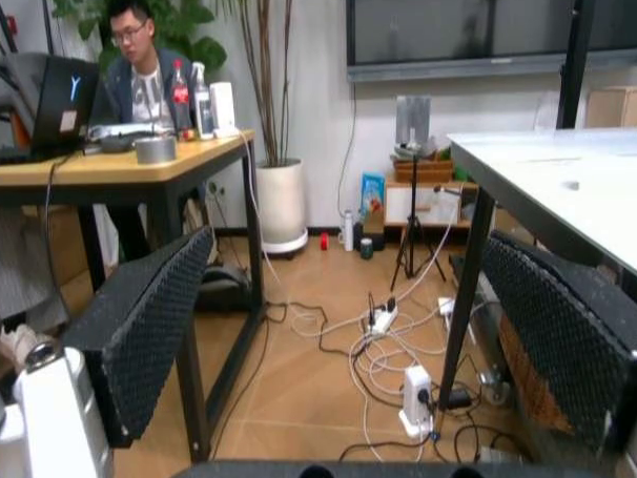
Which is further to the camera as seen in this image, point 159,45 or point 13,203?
point 159,45

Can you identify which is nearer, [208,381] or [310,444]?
[310,444]

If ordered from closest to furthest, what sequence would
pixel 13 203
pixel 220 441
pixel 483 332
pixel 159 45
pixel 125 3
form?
1. pixel 13 203
2. pixel 220 441
3. pixel 483 332
4. pixel 125 3
5. pixel 159 45

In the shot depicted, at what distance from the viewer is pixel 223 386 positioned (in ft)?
4.25

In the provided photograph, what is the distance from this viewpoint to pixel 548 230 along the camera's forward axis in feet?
1.21

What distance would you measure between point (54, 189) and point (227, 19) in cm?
189.8

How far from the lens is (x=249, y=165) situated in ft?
4.84

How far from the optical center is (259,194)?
7.507ft

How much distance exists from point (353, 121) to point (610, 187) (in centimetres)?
221.9

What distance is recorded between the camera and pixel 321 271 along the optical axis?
7.269ft

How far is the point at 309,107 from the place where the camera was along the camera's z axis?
255.7 cm

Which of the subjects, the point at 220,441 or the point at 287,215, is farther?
the point at 287,215

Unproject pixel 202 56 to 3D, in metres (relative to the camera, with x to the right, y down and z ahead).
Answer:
(-0.779, -0.921, 2.278)

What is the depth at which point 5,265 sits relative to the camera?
1.25 m

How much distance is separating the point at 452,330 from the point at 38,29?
333.5 centimetres

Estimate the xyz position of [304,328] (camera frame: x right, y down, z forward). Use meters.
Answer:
(-0.070, 0.334, 1.709)

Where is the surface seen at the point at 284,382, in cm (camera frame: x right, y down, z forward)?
(-14.0, 44.5, 140.9)

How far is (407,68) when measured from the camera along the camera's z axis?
2.27 meters

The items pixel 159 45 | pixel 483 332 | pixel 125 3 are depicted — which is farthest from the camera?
pixel 159 45

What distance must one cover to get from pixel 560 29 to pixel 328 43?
148.2 cm

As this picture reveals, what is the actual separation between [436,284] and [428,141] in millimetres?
726

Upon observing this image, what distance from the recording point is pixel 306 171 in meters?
2.66

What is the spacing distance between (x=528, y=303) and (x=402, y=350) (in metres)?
1.52
